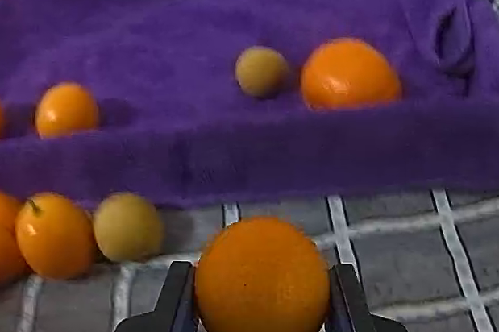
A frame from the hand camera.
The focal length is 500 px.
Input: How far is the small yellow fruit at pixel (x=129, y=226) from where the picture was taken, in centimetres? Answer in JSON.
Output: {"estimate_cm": 18.0}
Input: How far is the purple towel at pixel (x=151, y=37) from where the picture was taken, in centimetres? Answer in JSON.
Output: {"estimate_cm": 31.3}
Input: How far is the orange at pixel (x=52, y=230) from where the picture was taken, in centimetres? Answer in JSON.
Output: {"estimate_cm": 17.1}
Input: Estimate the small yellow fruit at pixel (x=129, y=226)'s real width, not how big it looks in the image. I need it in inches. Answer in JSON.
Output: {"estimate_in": 1.1}
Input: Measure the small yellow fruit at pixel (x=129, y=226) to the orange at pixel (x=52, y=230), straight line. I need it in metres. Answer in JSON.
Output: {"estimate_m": 0.029}
